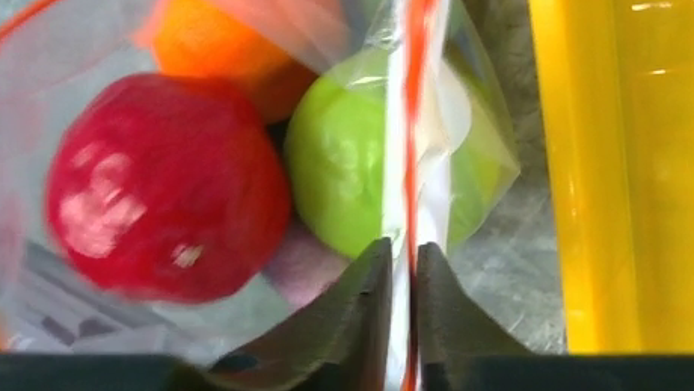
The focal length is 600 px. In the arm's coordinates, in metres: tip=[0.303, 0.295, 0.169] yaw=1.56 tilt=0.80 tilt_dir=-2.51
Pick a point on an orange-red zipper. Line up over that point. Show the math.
Orange-red zipper: at (420, 67)
Going straight down, the gripper lands at: (585, 149)
Error right in the image ≈ -0.008 m
Error up in the image ≈ 0.045 m
Image right, in the arm's axes = (cos(yaw), sin(yaw)) = (cos(1.56), sin(1.56)) = (0.011, 1.000)
Image up, in the arm's axes = (-sin(yaw), cos(yaw)) = (-1.000, 0.011)
Move = error right × image right + error up × image up = -0.008 × (0.011, 1.000) + 0.045 × (-1.000, 0.011) = (-0.045, -0.008) m
Goal = tip + move = (0.303, 0.295) + (-0.045, -0.008) = (0.258, 0.287) m
Length of the move = √((-0.045)² + (-0.008)²) = 0.046 m
Lined up before moving (within 0.02 m)? 0.046 ≥ 0.02, so no
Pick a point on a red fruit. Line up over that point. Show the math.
Red fruit: at (157, 187)
Going straight down, the gripper lands at: (585, 149)
Error right in the image ≈ -0.076 m
Error up in the image ≈ 0.010 m (as if seen from straight overhead; perspective puts the point's pixel below the landing spot)
Image right, in the arm's axes = (cos(yaw), sin(yaw)) = (cos(1.56), sin(1.56)) = (0.011, 1.000)
Image up, in the arm's axes = (-sin(yaw), cos(yaw)) = (-1.000, 0.011)
Move = error right × image right + error up × image up = -0.076 × (0.011, 1.000) + 0.010 × (-1.000, 0.011) = (-0.011, -0.076) m
Goal = tip + move = (0.303, 0.295) + (-0.011, -0.076) = (0.292, 0.219) m
Length of the move = √((-0.011)² + (-0.076)²) = 0.077 m
Lined up before moving (within 0.02 m)? 0.077 ≥ 0.02, so no
